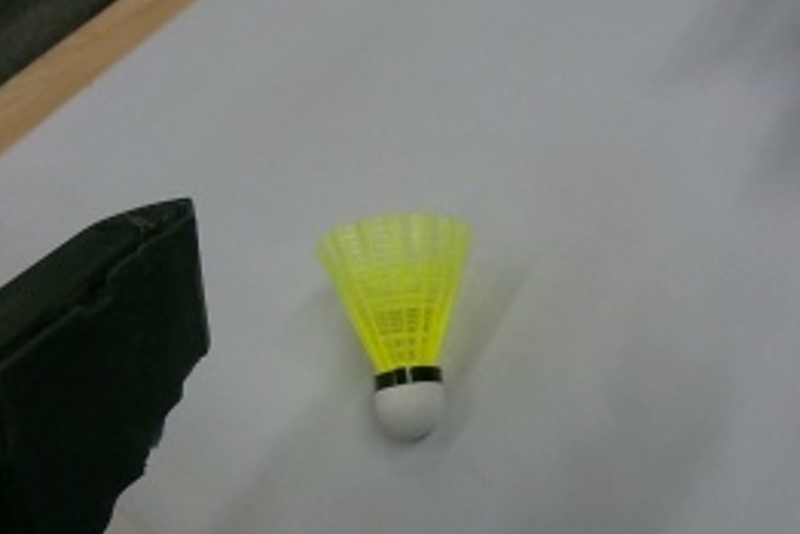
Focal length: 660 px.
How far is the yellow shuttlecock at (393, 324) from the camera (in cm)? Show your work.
Physical size ≈ 8.3 cm
Edges: (393, 215), (393, 434)
Size in pixels = 434 - 215 = 219 px
Distance from the camera = focal length · physical size / size in pixels = 660 · 8.3 / 219 = 25.0 cm
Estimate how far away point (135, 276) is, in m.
0.075
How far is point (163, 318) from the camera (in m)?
0.080
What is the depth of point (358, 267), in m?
0.252
